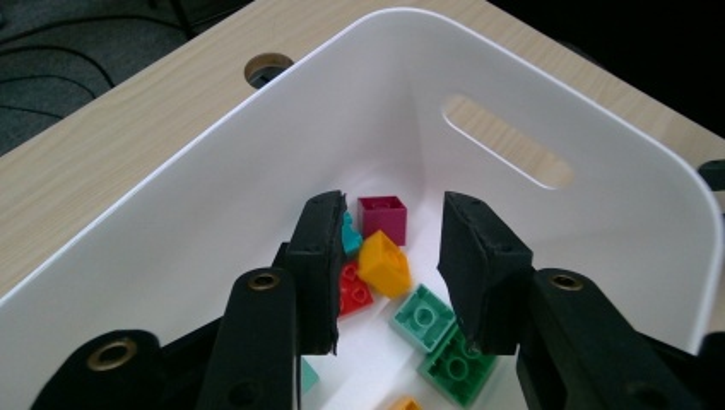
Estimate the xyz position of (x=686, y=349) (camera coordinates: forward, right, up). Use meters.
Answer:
(0.108, 0.096, -0.043)

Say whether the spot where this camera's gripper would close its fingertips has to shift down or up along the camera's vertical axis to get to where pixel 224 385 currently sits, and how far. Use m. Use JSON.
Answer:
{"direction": "down", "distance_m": 0.017}

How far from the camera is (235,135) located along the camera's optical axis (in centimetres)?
15.5

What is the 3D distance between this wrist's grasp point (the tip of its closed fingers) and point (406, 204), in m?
0.184

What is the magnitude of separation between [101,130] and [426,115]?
0.269 m

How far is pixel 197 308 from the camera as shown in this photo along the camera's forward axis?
21.8 cm

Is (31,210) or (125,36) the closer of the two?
(31,210)

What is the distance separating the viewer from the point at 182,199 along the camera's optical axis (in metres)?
0.152

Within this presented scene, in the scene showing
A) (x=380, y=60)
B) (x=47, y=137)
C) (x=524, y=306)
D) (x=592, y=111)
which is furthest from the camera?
(x=47, y=137)

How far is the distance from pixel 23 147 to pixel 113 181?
0.267ft

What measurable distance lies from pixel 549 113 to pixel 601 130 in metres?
0.024

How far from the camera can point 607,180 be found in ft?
0.606

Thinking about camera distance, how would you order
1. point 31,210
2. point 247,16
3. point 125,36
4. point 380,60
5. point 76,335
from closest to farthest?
point 76,335
point 380,60
point 31,210
point 247,16
point 125,36

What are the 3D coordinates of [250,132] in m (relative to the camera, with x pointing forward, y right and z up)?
(0.162, -0.048, 0.031)

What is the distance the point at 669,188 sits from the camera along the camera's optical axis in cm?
16.3

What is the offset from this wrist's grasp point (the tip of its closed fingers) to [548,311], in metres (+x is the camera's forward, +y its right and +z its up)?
(-0.051, 0.021, -0.011)

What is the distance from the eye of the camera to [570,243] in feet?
0.737

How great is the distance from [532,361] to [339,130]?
180mm

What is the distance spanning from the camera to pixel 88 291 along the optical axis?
0.445 feet

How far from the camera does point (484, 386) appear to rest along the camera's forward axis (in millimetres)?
236

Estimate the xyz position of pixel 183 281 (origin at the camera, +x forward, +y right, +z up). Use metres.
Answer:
(0.190, -0.091, -0.040)

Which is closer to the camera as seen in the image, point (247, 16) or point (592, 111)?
point (592, 111)

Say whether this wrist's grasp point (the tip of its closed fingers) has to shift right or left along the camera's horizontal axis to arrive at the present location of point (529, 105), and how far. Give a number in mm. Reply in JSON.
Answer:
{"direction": "right", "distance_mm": 74}

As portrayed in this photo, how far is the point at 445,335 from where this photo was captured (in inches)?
9.25

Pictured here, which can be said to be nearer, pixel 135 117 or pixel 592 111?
pixel 592 111

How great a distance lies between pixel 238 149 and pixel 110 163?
0.648 ft
